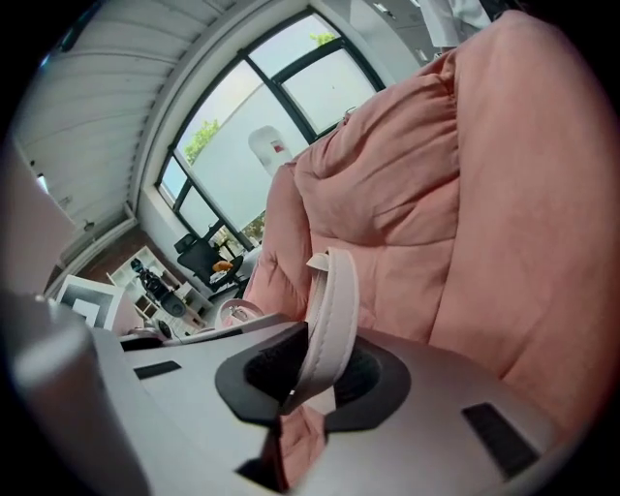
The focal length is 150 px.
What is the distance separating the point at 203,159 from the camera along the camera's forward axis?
1589 millimetres

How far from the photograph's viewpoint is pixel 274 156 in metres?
1.039

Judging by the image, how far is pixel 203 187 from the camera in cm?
182.6

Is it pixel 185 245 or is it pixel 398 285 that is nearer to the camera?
pixel 398 285

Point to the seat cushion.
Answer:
(483, 194)

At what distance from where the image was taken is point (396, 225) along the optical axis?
0.178 m

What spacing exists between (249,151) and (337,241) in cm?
189.2

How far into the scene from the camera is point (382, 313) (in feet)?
0.734

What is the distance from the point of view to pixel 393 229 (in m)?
0.185

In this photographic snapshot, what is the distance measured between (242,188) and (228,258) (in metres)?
1.114

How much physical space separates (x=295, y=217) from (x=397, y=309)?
1.083 ft

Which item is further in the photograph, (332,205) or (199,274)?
(199,274)

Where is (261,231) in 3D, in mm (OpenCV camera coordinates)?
(-844, -313, 2225)

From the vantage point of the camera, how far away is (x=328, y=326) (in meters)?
0.076

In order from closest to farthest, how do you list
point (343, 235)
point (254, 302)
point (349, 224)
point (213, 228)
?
1. point (349, 224)
2. point (343, 235)
3. point (254, 302)
4. point (213, 228)

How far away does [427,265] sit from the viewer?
149 millimetres

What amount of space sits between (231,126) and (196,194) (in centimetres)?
119.0

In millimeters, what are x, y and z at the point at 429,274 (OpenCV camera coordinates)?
(136, 28, 146)
